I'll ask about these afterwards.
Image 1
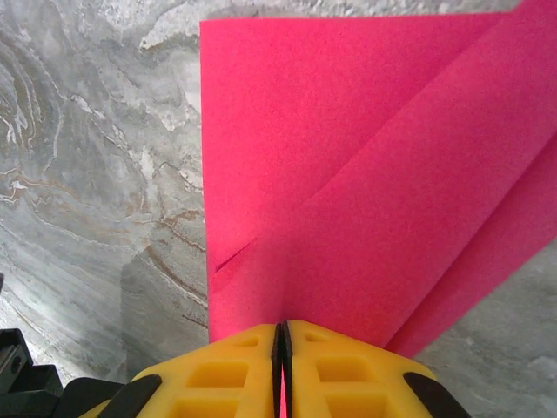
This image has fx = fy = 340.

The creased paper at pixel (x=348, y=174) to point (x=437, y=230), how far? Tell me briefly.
2.1cm or so.
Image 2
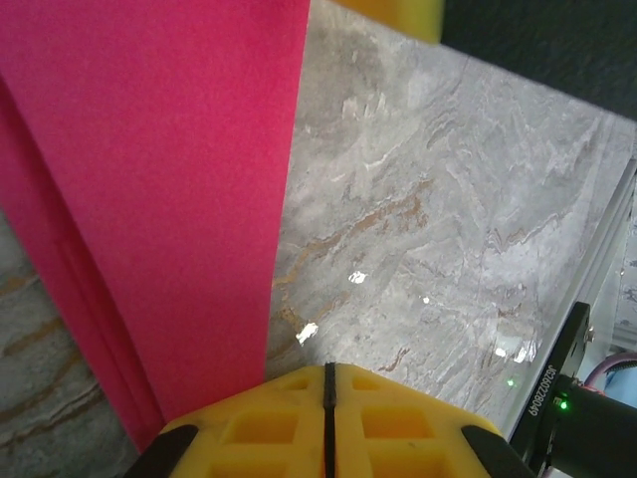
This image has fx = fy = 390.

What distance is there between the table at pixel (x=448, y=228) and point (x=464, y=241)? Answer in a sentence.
They're about 1.5cm apart.
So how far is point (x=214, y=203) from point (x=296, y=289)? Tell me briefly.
Around 2.9cm, point to point.
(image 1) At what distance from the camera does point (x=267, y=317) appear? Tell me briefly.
About 9.6cm.
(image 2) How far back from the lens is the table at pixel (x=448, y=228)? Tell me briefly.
Looks like 13.3cm.
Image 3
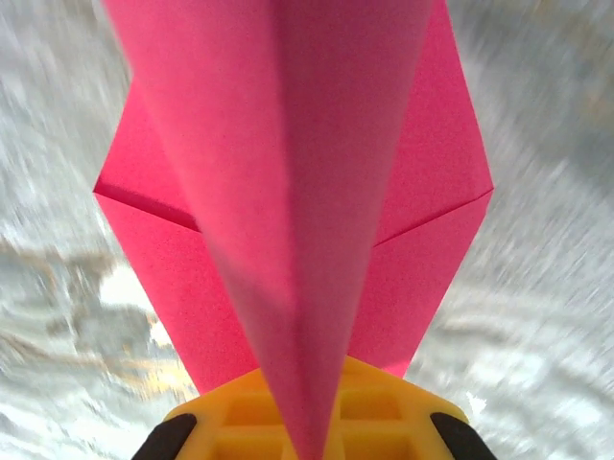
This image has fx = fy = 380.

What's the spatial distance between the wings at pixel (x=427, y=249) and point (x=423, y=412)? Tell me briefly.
About 3.6cm, straight-line.
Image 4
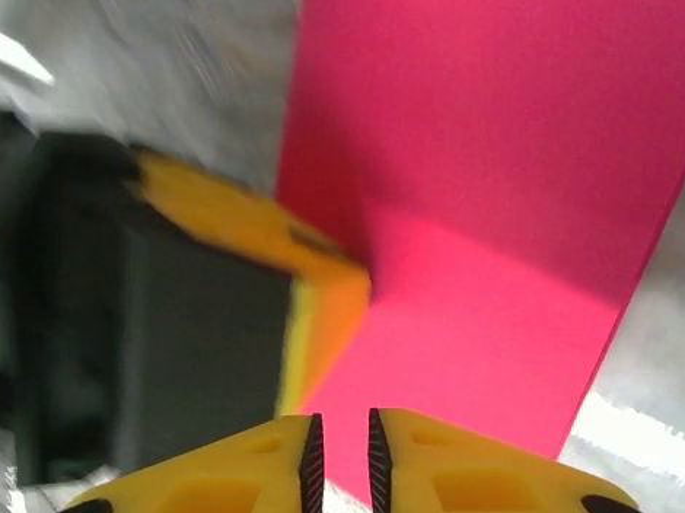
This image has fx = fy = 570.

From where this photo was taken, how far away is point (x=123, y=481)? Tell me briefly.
Somewhere near 7.0cm.
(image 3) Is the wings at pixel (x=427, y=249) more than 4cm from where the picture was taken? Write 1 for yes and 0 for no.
1
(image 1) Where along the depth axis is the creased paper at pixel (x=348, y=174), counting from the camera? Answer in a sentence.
That's 7.3cm.
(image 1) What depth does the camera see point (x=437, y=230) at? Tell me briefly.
About 6.7cm.
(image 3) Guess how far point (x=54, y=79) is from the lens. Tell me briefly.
Close to 11.8cm.
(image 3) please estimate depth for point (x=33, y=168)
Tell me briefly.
About 12.6cm from the camera.
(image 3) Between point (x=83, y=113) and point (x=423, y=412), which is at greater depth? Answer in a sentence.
Point (x=83, y=113) is the farther one.
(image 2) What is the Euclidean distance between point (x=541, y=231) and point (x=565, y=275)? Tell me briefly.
Estimated: 9.2cm.
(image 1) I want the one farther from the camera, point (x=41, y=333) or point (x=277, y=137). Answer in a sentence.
Point (x=41, y=333) is further.
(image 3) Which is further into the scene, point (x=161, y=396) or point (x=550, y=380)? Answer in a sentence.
It's point (x=161, y=396).
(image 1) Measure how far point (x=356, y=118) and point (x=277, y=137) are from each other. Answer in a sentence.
They're about 1.9cm apart.
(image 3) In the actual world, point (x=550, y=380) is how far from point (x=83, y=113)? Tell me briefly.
Somewhere around 17.5cm.
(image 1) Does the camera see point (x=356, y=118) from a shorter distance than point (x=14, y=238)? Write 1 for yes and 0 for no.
1
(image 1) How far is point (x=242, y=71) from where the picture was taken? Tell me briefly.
7.9cm.
